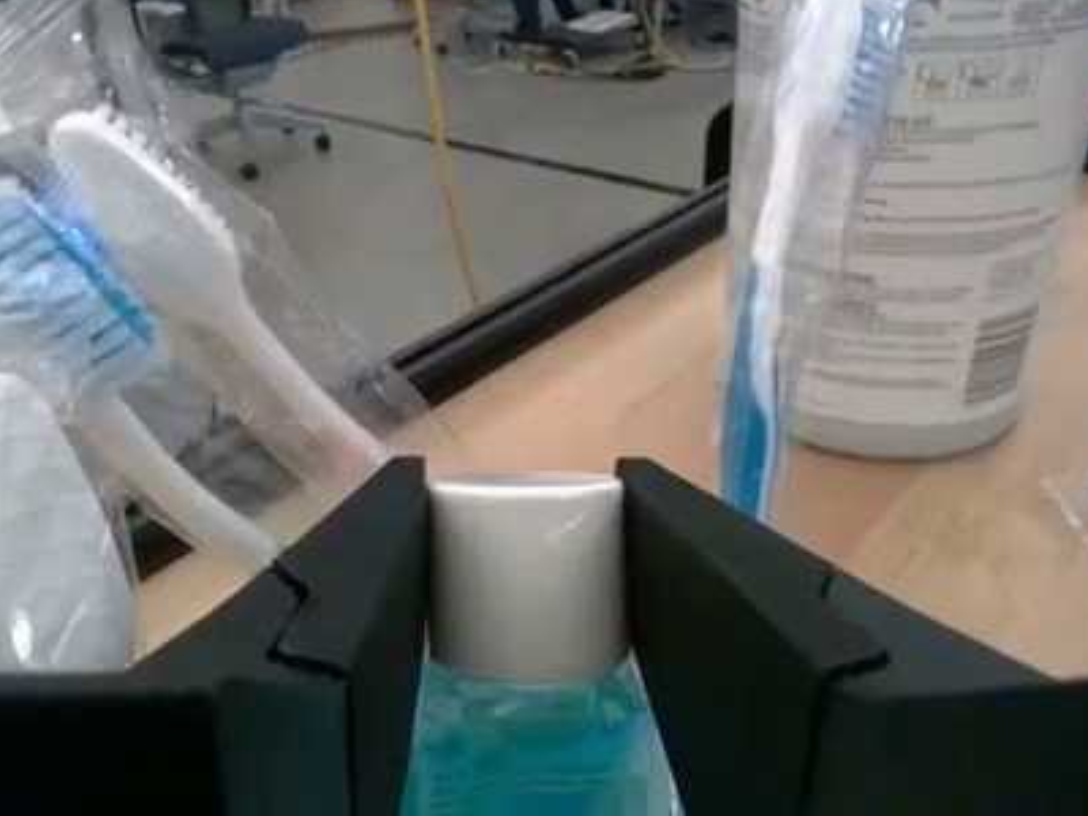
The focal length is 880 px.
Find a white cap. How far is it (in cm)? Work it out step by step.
Location: (518, 558)
Endpoints: (524, 475), (531, 681)
Apparent span = √((531 - 524)² + (681 - 475)²) = 206 px
True span ≈ 2.2 cm
Depth = focal length × true span / apparent span = 880 × 2.2 / 206 = 9.4 cm
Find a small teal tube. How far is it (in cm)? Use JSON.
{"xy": [518, 735], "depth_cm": 10.3}
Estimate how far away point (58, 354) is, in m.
0.100
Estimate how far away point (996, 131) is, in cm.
24.1
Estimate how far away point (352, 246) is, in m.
2.767
